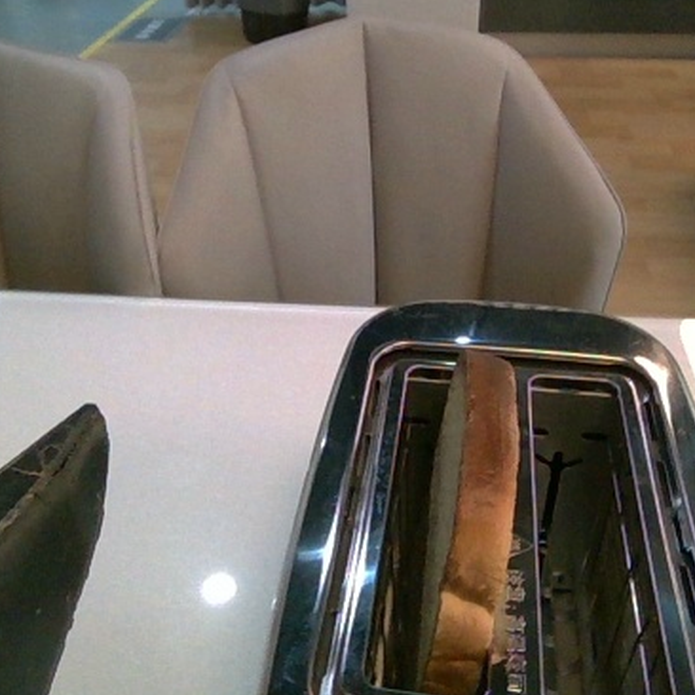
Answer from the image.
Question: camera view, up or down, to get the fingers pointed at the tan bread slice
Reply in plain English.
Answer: Direction: down.

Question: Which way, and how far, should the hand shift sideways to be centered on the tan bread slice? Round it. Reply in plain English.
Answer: 3 cm to the right, more or less.

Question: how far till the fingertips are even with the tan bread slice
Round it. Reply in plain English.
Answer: 9 cm more.

